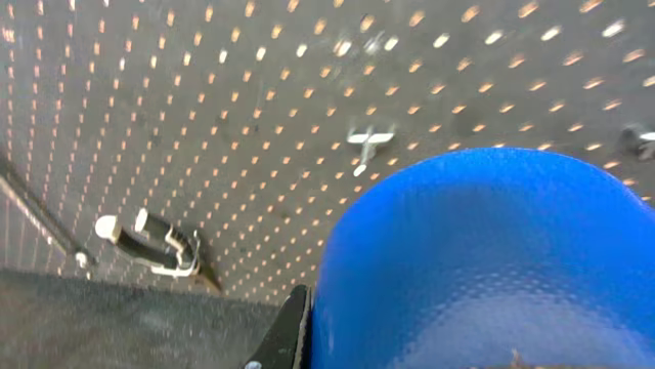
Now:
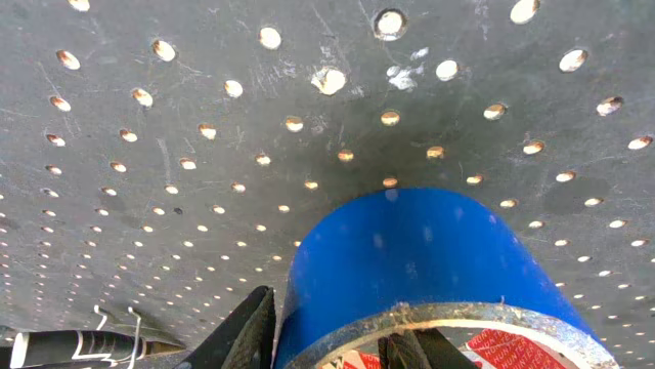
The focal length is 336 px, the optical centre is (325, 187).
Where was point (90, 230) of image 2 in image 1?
[200, 146]
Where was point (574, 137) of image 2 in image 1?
[453, 84]
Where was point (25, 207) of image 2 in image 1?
[172, 125]
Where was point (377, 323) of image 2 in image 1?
moved
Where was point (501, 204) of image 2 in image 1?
[430, 129]
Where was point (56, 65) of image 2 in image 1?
[229, 37]
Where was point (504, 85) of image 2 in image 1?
[414, 53]
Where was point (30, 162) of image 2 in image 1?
[191, 92]
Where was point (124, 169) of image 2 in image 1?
[236, 98]
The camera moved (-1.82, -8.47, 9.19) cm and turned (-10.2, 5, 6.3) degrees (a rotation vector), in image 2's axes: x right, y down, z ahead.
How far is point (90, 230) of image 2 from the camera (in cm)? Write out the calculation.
In image 1: (200, 146)
Lens distortion: small
Corrected for the turn = (200, 146) rotated by (10.2, -5, -6.3) degrees = (153, 98)
Disparity in y = 98 - 230 = -132 px
Pixels from centre = 98 - 187 = -89 px
Depth = (focal length * move down - pixels from centre * move ahead) / disparity = (336 * (-8.47) - (-89) * 9.19) / (-132) = (-2845.92 - (-817.91)) / (-132) = -2028.01 / (-132) = 15.4 cm
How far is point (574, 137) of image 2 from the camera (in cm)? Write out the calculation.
In image 1: (453, 84)
Lens distortion: small
Corrected for the turn = (453, 84) rotated by (10.2, -5, -6.3) degrees = (413, 5)
Disparity in x = 413 - 574 = -161 px
Pixels from centre = 413 - 325 = 88 px
Depth = (focal length * move right - pixels from centre * move ahead) / disparity = (336 * (-1.82) - 88 * 9.19) / (-161) = (-611.52 - 808.72) / (-161) = -1420.24 / (-161) = 8.8 cm
